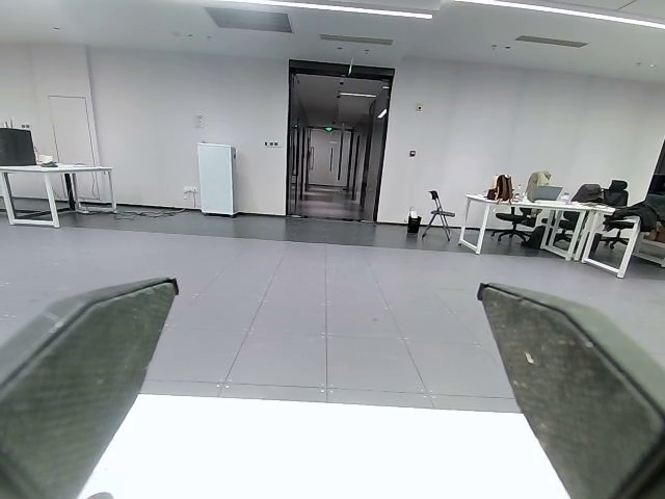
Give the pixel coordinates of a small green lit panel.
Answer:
[329,129]

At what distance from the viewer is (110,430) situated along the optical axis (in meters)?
0.074

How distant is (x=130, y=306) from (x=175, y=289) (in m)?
0.026

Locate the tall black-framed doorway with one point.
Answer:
(292, 147)

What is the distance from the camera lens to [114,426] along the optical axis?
76 millimetres

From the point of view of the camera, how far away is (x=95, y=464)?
67 mm

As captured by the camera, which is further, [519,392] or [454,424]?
[454,424]

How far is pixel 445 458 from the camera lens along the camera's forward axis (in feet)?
1.105

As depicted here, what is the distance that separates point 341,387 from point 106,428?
4.311 feet

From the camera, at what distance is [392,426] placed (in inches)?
14.64

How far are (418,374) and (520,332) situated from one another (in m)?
1.452

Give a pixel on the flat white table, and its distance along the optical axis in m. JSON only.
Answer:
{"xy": [312, 447], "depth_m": 0.336}

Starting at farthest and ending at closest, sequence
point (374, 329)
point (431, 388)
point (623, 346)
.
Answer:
1. point (374, 329)
2. point (431, 388)
3. point (623, 346)

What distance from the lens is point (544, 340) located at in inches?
2.78

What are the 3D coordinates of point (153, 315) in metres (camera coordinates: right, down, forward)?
(-0.049, 0.013, 0.087)

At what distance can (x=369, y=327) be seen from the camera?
1784mm

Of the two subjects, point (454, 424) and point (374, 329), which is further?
point (374, 329)

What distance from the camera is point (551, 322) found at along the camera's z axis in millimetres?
67

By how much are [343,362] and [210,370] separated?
1.910ft

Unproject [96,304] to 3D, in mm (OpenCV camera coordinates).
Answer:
(-47, 7, 63)
